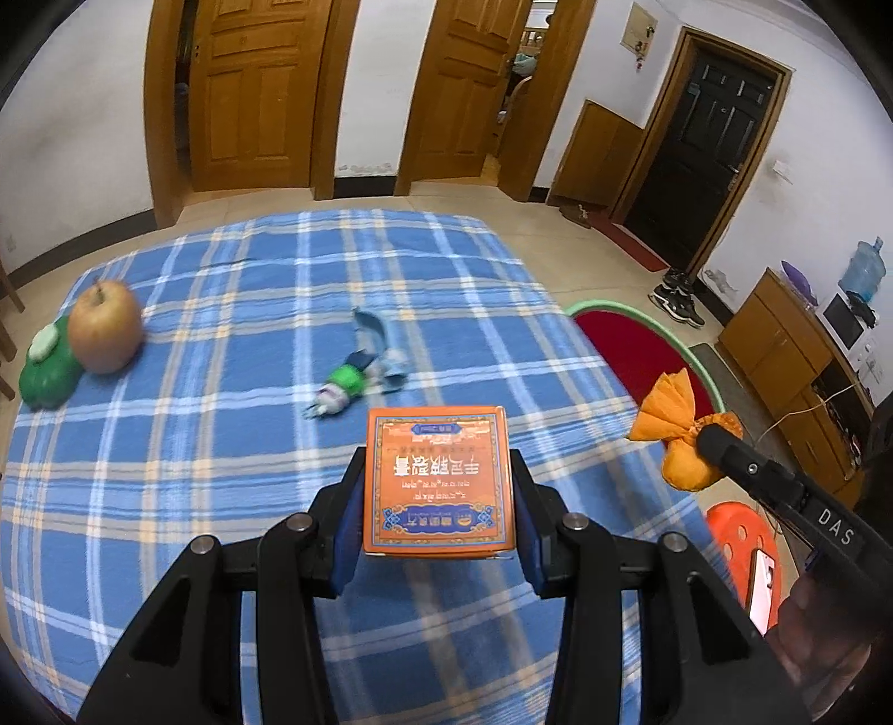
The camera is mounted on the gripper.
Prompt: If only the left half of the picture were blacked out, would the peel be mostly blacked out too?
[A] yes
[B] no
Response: B

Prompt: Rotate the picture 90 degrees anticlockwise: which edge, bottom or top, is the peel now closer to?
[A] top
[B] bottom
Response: A

